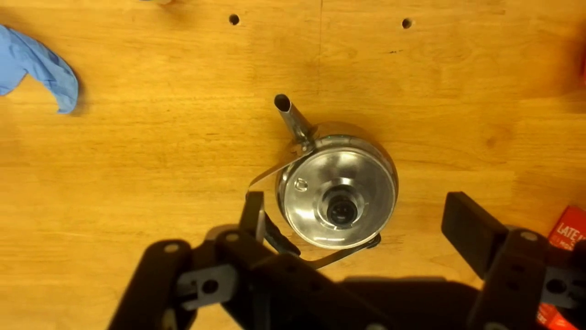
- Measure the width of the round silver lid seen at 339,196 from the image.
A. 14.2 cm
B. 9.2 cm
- B
